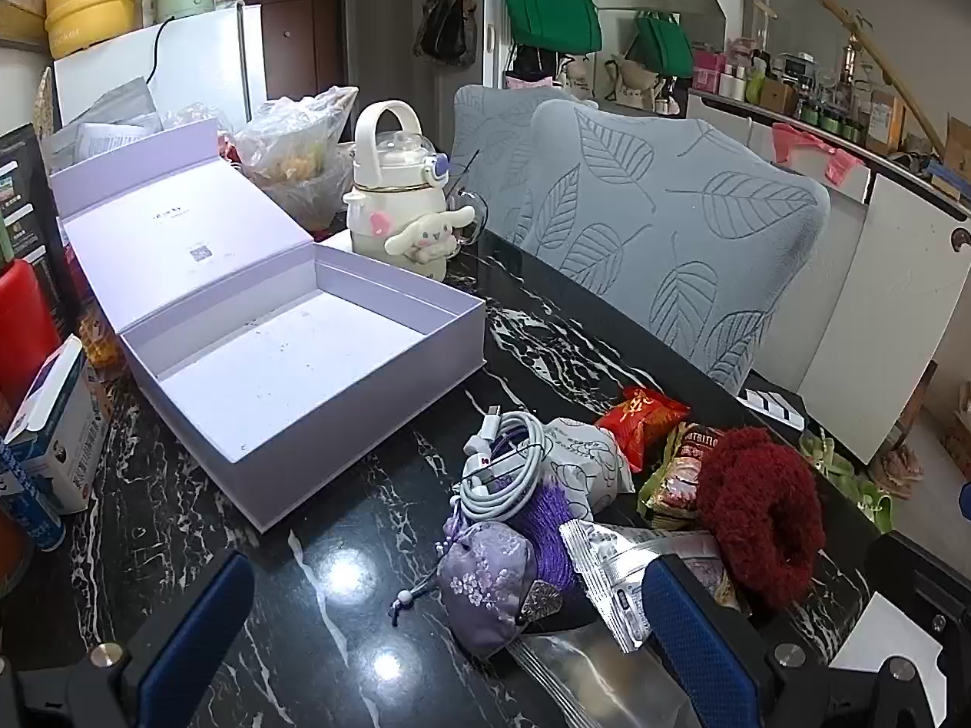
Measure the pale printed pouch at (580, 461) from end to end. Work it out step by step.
True span ≈ 5.9 cm
Opposite edges: (552, 420), (610, 505)
Span in the image = √((610 - 552)² + (505 - 420)²) = 103 px
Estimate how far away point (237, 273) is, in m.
0.40
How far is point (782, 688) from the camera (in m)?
0.05
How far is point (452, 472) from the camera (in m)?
0.30
